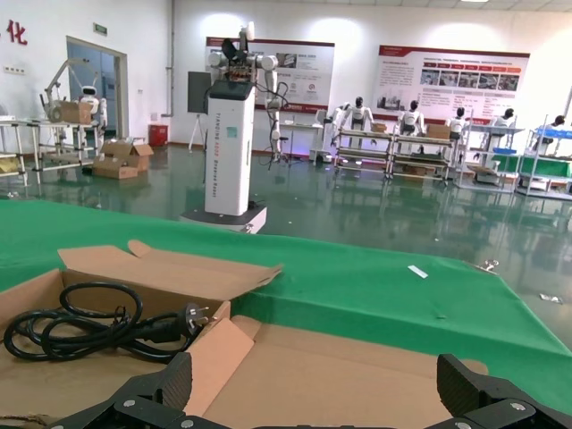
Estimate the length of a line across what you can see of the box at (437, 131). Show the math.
Actual size ≈ 36.2 cm
Endpoints: (427, 130), (450, 133)
Apparent size = sqrt((450 - 427)^2 + (133 - 130)^2) = 23 px
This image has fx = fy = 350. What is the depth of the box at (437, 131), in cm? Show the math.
Distance from the camera = focal length * actual size / apparent size = 350 * 36.2 / 23 = 550.9 cm
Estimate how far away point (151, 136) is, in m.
6.734
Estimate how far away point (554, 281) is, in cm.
262.0
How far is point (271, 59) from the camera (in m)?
2.502
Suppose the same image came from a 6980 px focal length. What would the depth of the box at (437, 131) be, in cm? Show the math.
Distance from the camera = focal length * actual size / apparent size = 6980 * 36.2 / 23 = 10985.9 cm
